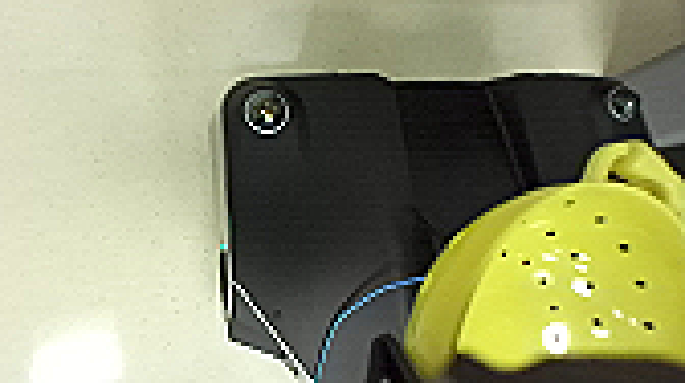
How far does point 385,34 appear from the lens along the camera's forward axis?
2.773 ft

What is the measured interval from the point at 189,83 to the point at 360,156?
0.46 m

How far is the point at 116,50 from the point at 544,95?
0.77 metres

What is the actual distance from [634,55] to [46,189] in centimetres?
143.4

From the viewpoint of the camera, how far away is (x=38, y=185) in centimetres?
66.6

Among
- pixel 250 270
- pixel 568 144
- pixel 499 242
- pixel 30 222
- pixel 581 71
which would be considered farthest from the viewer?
pixel 581 71

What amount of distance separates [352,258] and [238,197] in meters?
0.15

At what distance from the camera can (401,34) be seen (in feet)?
2.81

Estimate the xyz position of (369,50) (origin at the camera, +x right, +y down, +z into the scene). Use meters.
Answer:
(0.060, -0.316, 0.828)

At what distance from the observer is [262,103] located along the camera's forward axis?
448 mm

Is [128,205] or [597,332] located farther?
[128,205]

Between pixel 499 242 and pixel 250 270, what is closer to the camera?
pixel 499 242

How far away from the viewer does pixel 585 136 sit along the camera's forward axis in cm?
55.2

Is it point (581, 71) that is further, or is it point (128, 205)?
point (581, 71)

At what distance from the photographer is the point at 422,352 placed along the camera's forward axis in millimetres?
138

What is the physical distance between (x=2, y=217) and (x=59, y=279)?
0.15 metres

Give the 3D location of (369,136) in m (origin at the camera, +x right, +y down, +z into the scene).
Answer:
(0.034, -0.070, 0.469)

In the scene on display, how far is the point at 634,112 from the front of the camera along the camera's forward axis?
1.892 feet

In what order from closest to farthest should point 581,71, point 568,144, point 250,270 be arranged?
point 250,270, point 568,144, point 581,71

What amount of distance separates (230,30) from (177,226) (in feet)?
1.35

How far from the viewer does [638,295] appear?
154mm

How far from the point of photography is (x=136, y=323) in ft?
2.18

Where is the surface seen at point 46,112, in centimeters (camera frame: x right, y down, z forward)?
(-54.5, -14.7, 68.1)
